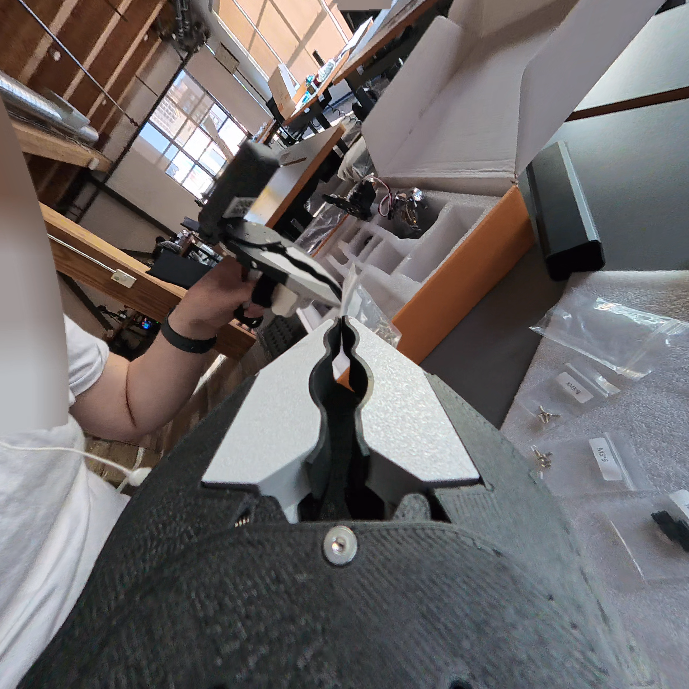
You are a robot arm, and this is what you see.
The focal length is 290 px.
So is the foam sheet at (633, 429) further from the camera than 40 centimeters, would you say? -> nope
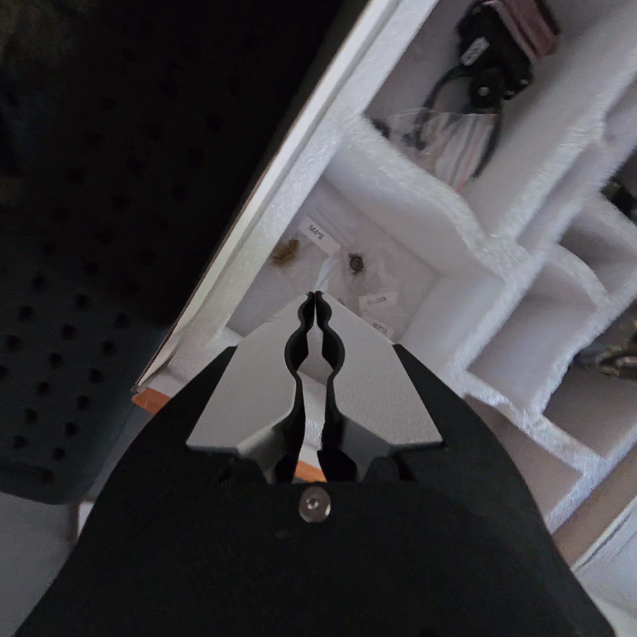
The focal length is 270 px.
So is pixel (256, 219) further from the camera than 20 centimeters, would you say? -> nope
